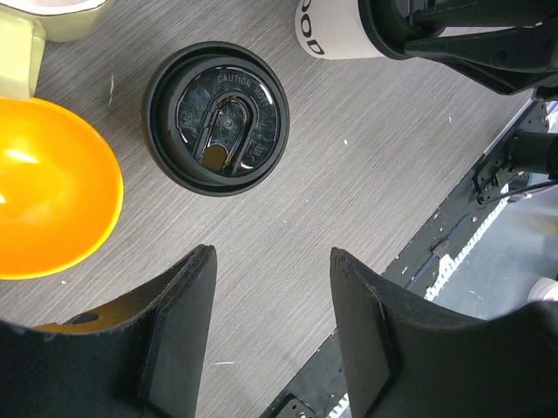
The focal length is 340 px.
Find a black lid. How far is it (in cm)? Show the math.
Position in the image: (215, 109)
Edge pixels: (215, 42), (215, 195)
Span in the image = 195 - 42 = 153 px
Physical span ≈ 8.6 cm
Distance = focal length × physical span / span in the image = 340 × 8.6 / 153 = 19.1 cm
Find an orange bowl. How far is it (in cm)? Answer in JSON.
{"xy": [61, 176], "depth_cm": 24.2}
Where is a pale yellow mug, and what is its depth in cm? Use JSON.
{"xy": [30, 22], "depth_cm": 15.7}
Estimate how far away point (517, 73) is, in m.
0.209
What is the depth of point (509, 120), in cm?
54.4
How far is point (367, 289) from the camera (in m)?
0.094
